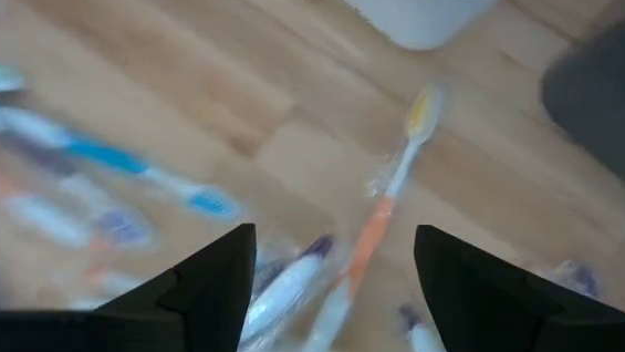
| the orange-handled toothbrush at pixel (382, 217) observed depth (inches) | 8.2 |
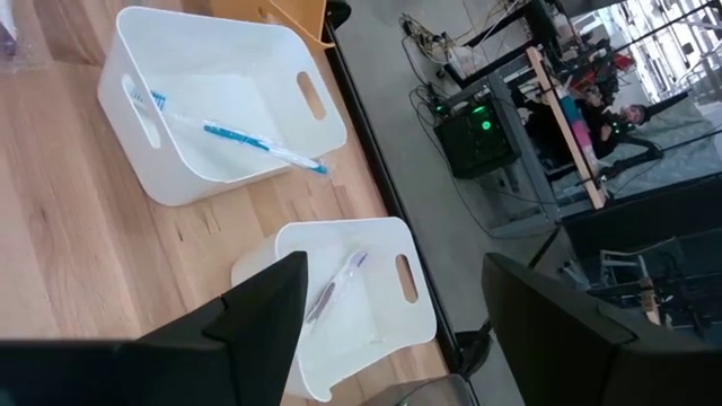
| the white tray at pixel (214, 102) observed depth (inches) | 15.0 |
